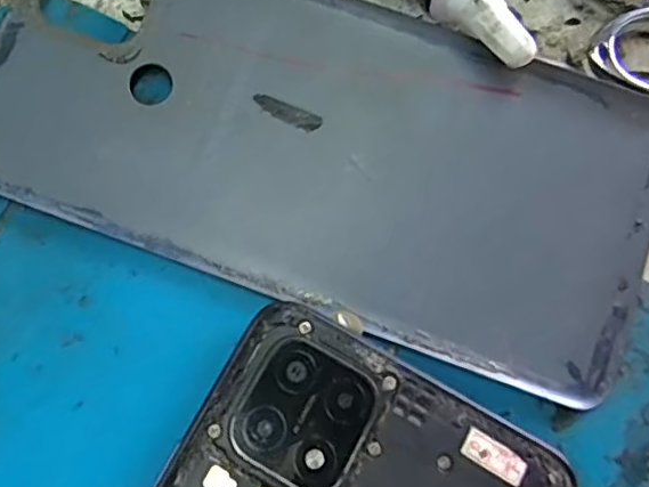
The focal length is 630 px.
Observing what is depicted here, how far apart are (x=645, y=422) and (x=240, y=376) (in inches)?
3.44

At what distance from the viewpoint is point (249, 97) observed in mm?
147

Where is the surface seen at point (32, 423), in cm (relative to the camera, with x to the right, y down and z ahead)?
(-6.1, 3.7, 13.4)

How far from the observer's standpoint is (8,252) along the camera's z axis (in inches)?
5.53

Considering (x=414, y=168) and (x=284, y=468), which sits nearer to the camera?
(x=284, y=468)

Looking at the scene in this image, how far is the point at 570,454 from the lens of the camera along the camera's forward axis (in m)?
0.140

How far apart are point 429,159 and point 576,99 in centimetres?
3.8

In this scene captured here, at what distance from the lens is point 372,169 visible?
0.483ft

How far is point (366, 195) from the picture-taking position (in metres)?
0.147

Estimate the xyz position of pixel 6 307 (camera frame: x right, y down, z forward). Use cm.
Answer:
(-7.0, 1.3, 13.8)

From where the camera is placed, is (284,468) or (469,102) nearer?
(284,468)

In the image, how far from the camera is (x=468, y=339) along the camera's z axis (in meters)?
0.143

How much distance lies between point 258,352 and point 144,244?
0.036 m

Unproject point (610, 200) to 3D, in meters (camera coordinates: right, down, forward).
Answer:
(0.066, -0.011, 0.148)

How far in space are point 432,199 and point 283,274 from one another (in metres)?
0.039

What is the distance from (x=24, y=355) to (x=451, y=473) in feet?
0.301

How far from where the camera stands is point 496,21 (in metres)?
0.136

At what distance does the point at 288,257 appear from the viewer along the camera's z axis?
0.144m

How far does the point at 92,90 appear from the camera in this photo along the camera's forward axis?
0.146 meters

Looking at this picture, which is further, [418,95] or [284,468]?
[418,95]
